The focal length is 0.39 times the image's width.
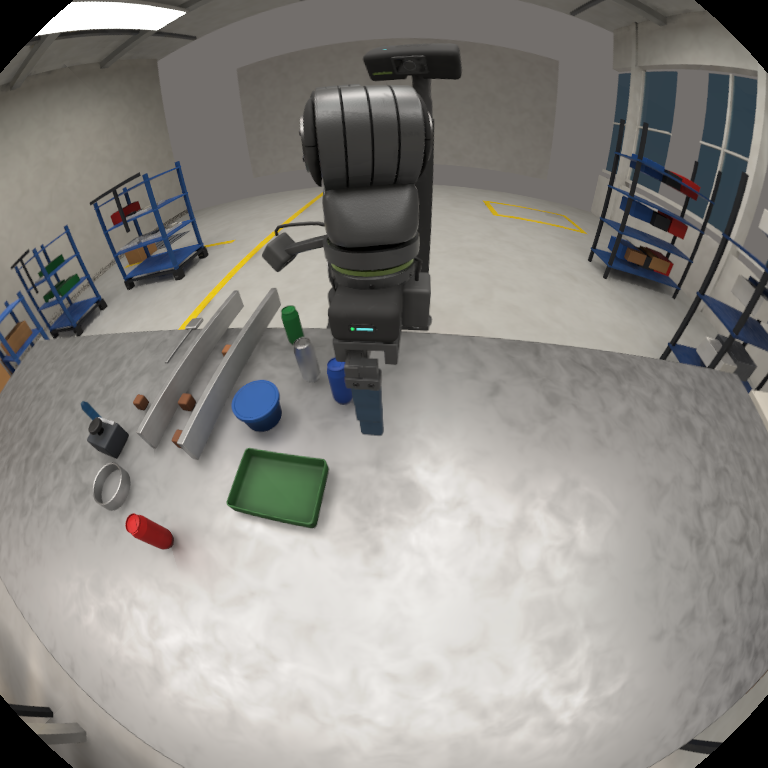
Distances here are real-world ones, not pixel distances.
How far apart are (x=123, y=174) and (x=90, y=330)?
502.4cm

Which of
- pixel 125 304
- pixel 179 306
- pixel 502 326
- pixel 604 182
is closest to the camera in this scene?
pixel 502 326

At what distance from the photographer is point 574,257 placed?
3245mm

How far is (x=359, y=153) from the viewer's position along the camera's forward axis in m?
0.125

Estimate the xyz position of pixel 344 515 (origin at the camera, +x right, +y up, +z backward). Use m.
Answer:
(-0.060, -0.199, -0.418)

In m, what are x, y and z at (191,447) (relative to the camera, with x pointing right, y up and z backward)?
(-0.352, -0.116, -0.457)

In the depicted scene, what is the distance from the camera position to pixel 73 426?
0.520 m

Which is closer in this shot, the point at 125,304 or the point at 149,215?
the point at 125,304

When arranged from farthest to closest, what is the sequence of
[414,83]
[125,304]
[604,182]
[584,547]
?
[604,182] > [125,304] > [414,83] > [584,547]

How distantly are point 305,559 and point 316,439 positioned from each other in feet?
0.689

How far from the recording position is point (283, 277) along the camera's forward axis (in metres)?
2.851

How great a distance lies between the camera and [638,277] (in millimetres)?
3052

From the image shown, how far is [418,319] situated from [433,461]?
308 mm

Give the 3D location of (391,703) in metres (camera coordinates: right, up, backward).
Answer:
(0.010, -0.415, -0.225)

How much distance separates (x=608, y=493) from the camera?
0.402 m

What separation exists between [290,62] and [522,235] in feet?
38.347

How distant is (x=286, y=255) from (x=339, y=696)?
20.47 inches

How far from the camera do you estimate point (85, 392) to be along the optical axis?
1.992 feet

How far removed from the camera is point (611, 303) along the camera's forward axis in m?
2.496

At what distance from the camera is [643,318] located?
2344 millimetres

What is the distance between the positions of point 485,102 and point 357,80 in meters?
4.758

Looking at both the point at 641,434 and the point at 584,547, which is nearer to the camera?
the point at 584,547

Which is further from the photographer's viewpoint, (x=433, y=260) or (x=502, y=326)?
(x=433, y=260)
